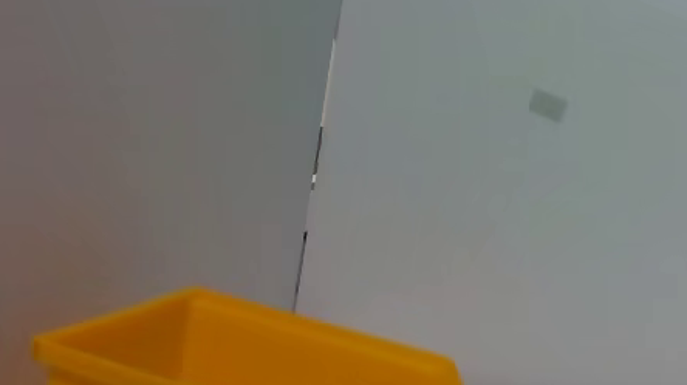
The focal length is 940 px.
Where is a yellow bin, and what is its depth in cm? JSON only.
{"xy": [191, 356], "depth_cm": 59.0}
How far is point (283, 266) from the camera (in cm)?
81.9
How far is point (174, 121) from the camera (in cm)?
63.7
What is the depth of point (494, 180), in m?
0.810
